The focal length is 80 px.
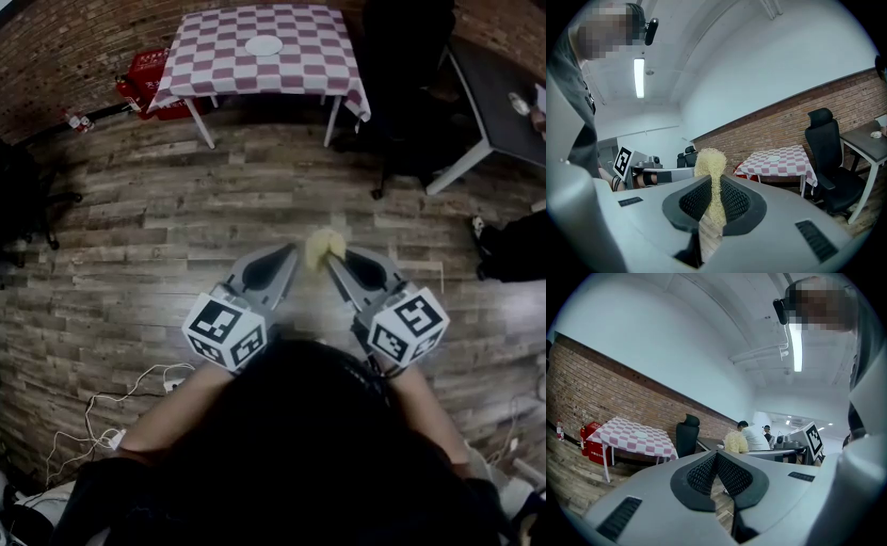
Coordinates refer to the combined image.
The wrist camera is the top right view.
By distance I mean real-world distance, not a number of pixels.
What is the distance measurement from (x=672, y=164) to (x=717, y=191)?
9.681 feet

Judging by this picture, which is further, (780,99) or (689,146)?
(689,146)

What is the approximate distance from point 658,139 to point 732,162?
2453 mm

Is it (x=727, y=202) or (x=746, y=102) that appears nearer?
(x=727, y=202)

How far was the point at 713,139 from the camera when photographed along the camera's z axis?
2.213 m

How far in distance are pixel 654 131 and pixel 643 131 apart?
34.4 cm

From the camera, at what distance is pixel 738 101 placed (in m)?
1.316

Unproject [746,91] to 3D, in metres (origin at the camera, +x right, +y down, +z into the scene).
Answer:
(0.489, -0.697, 1.174)

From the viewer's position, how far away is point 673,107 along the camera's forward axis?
119.32 inches

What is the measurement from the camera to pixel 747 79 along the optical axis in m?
1.099

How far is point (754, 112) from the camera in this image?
128.7cm

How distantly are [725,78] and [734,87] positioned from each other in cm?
29.5

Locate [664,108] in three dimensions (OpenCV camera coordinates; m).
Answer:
(-1.995, -1.055, 2.770)

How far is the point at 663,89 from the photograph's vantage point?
2.066 meters

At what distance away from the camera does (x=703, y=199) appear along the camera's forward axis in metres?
0.082

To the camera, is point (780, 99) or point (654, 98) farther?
point (654, 98)

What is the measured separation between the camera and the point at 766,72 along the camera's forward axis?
0.871 meters

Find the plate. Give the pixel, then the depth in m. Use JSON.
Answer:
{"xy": [773, 158], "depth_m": 0.835}
